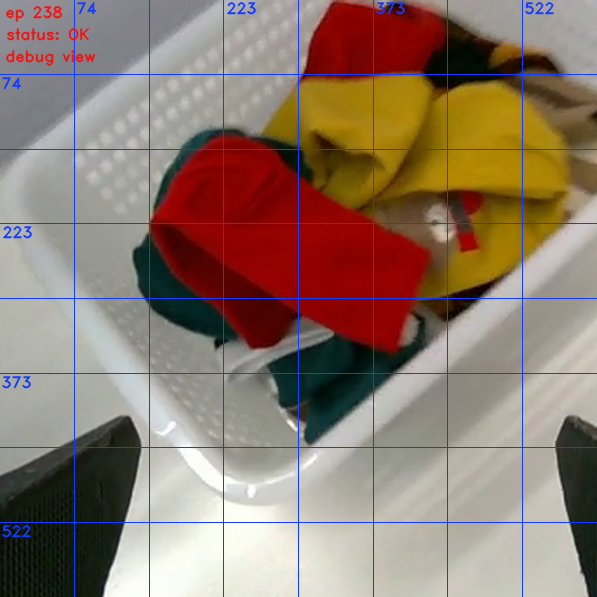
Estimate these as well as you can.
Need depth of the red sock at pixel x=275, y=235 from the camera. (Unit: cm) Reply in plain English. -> The camera is separated from the red sock at pixel x=275, y=235 by 32.0 centimeters.
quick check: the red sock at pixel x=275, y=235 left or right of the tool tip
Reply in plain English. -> With the gripper as reference, the red sock at pixel x=275, y=235 sits to the left.
